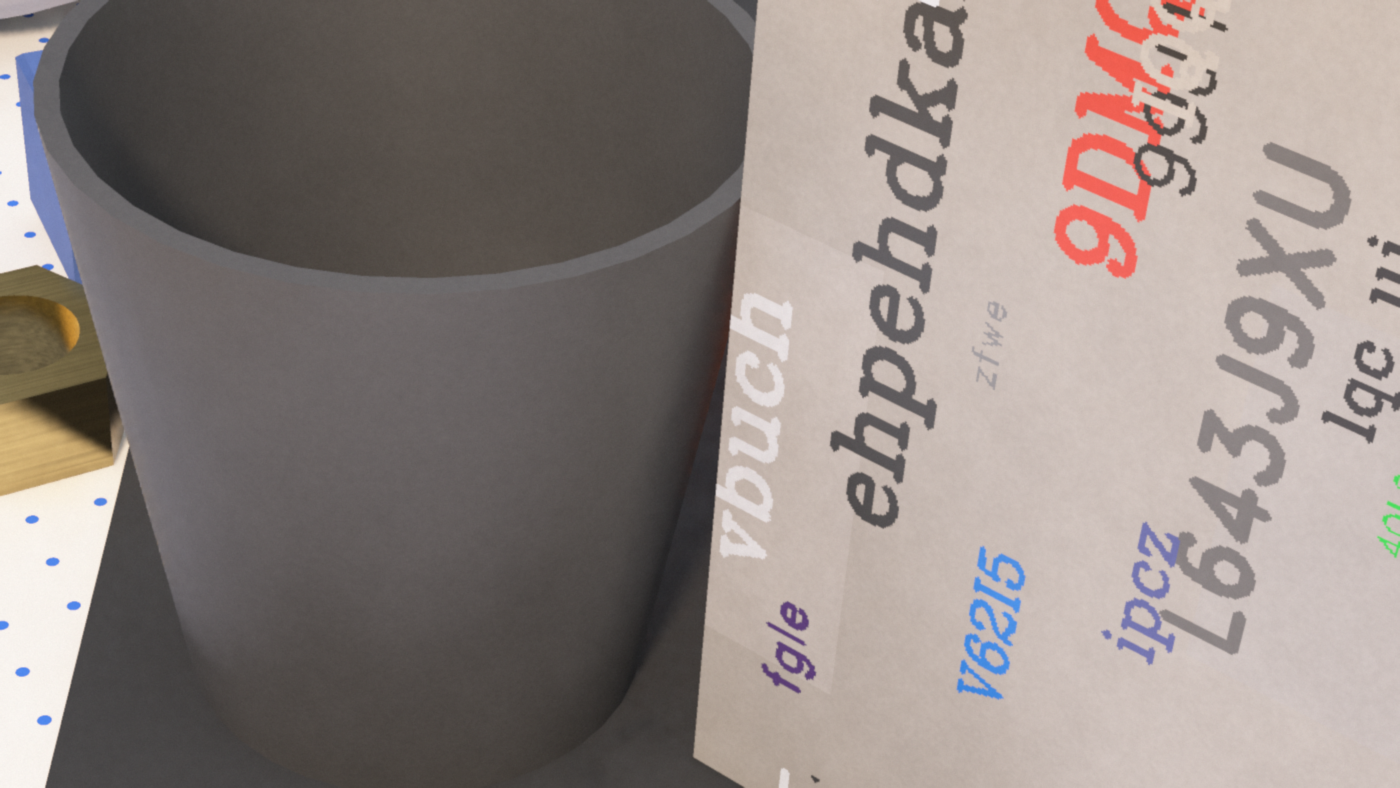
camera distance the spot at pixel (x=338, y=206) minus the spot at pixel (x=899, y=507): 6 centimeters
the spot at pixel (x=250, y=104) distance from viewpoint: 36 centimeters
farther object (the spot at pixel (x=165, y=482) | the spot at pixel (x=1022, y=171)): The spot at pixel (x=165, y=482)
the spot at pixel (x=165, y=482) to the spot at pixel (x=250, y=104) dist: 6 centimeters
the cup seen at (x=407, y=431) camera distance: 30 centimeters
